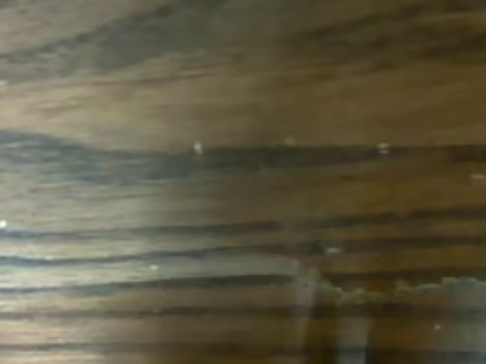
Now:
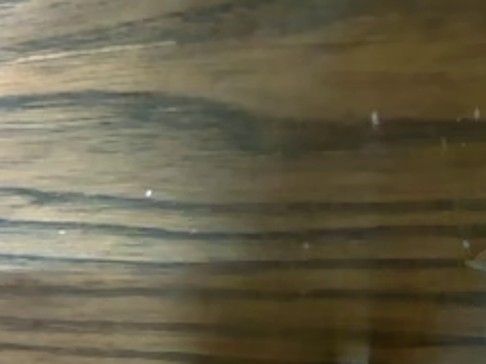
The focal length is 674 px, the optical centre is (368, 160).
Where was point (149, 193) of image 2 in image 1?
[4, 224]
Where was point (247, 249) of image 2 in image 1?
[100, 273]
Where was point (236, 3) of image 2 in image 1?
[57, 43]
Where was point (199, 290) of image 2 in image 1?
[62, 313]
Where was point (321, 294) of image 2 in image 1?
[173, 312]
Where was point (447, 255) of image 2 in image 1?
[282, 272]
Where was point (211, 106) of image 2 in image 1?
[48, 141]
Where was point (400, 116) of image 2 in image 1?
[221, 146]
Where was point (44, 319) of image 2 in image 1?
out of view
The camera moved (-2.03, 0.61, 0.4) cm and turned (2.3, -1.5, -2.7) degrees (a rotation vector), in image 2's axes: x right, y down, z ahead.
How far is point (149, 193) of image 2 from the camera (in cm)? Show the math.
Match in image 1: (4, 224)
Lens distortion: small
With the camera's turn undone = (4, 224) rotated by (-2.3, 1.5, 2.7) degrees = (22, 234)
Shift in x = 22 - 149 = -127 px
Pixels from centre = 22 - 368 = -346 px
Depth = (focal length * move right - pixels from centre * move ahead) / shift = (674 * (-2.03) - (-346) * 0.4) / (-127) = (-1368.22 - (-138.4)) / (-127) = -1229.82 / (-127) = 9.7 cm
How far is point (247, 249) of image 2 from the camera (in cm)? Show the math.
Match in image 1: (100, 273)
Lens distortion: small
With the camera's turn undone = (100, 273) rotated by (-2.3, 1.5, 2.7) degrees = (113, 287)
Shift in x = 113 - 247 = -134 px
Pixels from centre = 113 - 368 = -255 px
Depth = (focal length * move right - pixels from centre * move ahead) / shift = (674 * (-2.03) - (-255) * 0.4) / (-134) = (-1368.22 - (-102)) / (-134) = -1266.22 / (-134) = 9.4 cm
